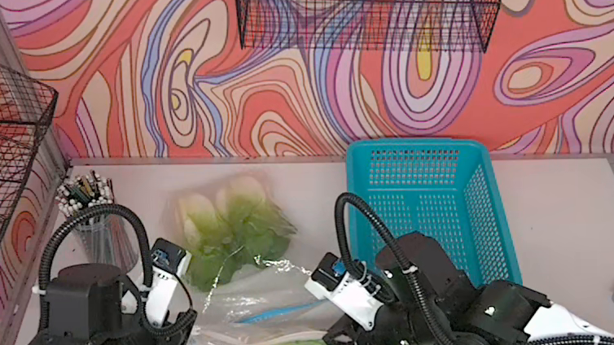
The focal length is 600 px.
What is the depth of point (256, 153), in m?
1.26
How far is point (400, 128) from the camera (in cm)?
121.8
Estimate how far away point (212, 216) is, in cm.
103.0
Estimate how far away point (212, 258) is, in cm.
98.3
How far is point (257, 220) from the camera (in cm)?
100.7
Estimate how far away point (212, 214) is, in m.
1.03
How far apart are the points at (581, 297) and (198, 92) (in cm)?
78.6
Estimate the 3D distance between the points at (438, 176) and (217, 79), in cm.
46.0
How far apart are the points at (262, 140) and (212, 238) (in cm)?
31.4
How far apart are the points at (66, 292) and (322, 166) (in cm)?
78.0
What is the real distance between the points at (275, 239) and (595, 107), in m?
0.68
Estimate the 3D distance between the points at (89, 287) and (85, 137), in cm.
77.2
